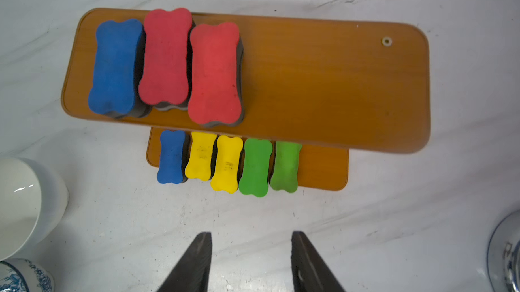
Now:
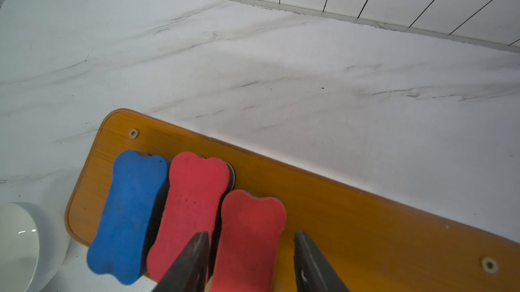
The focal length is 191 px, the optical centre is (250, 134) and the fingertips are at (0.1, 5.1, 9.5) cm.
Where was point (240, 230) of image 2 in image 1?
[206, 48]
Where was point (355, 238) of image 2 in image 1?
[296, 51]
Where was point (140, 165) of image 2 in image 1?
[118, 28]
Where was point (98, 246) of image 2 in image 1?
[96, 93]
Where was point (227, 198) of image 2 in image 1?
[192, 31]
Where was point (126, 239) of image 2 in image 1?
[118, 81]
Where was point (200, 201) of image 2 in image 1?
[172, 40]
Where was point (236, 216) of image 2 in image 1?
[202, 41]
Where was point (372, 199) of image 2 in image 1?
[304, 22]
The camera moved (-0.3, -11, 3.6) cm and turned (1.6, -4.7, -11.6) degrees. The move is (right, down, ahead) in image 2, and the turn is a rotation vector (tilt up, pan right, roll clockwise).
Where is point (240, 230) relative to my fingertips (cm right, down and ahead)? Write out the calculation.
In image 1: (206, 48)
Lens distortion: small
Without the rotation = (206, 48) rotated by (-1.6, 4.7, 11.6) degrees = (240, 50)
Shift in y = 50 - 230 = -180 px
Pixels from centre = 50 - 134 = -84 px
Depth = (focal length × move down - pixels from centre × move ahead) / shift = (191 × (-11) - (-84) × 3.6) / (-180) = (-2101 - (-302.4)) / (-180) = -1798.6 / (-180) = 10.0 cm
Right of the camera ≈ -0.5 cm
Down from the camera ≈ 4.7 cm
From the fingertips = (right, down, depth) - fingertips = (-0.5, 4.7, 10.0) - (0.1, 5.1, 9.5) = (-0.6, -0.4, 0.5) cm
Between the fingers? maybe
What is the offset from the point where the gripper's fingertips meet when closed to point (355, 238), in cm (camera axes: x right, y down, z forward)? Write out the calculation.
In image 1: (296, 51)
Lens distortion: small
Without the rotation = (296, 51) rotated by (-1.6, 4.7, 11.6) degrees = (328, 68)
Shift in y = 68 - 238 = -170 px
Pixels from centre = 68 - 134 = -66 px
Depth = (focal length × move down - pixels from centre × move ahead) / shift = (191 × (-11) - (-66) × 3.6) / (-170) = (-2101 - (-237.6)) / (-170) = -1863.4 / (-170) = 11.0 cm
Right of the camera ≈ 6.1 cm
Down from the camera ≈ 5.7 cm
From the fingertips = (right, down, depth) - fingertips = (6.1, 5.7, 11.0) - (0.1, 5.1, 9.5) = (6.0, 0.6, 1.5) cm
Between the fingers? no
